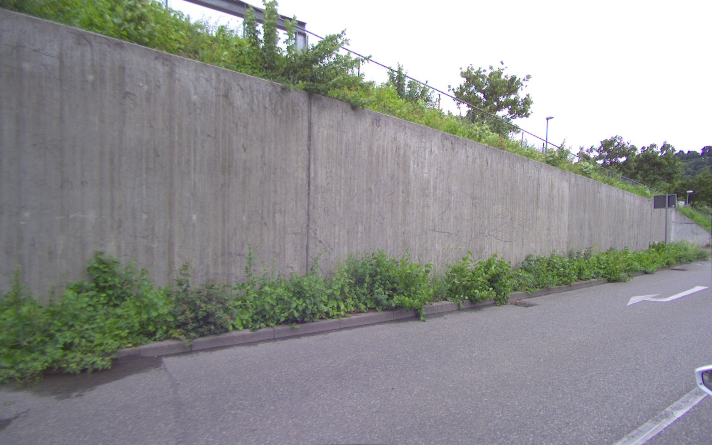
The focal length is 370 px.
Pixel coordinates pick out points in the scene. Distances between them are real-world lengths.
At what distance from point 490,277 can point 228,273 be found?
16.8 ft

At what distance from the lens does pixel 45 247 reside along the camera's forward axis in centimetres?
471

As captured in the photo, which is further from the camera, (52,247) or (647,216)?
(647,216)

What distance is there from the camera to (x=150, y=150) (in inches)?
206

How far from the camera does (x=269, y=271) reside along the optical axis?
5648 mm

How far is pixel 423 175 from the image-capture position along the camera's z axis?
8.21 meters

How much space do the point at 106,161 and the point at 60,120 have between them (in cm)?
68

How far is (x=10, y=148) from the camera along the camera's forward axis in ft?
14.7

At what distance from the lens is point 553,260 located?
9639 millimetres

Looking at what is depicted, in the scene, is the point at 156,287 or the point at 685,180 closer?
the point at 156,287

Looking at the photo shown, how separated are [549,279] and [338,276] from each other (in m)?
5.94

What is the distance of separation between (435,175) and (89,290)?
6.74m

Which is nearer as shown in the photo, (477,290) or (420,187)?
(477,290)

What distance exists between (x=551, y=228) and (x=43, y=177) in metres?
12.6

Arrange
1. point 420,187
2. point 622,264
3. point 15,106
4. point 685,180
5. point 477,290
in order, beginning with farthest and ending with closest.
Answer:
point 685,180
point 622,264
point 420,187
point 477,290
point 15,106

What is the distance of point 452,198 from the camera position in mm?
8827

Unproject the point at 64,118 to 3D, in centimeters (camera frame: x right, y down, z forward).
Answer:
(-380, -133, 472)

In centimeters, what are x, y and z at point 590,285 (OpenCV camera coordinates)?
(593, 148, 935)

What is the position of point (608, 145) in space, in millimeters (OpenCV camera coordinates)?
(19806, -6039, 28921)

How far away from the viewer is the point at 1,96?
4.43 metres

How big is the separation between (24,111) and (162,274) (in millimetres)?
2553

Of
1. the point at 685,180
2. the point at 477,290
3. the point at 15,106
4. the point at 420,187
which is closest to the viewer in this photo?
the point at 15,106

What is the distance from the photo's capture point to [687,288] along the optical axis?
903 cm
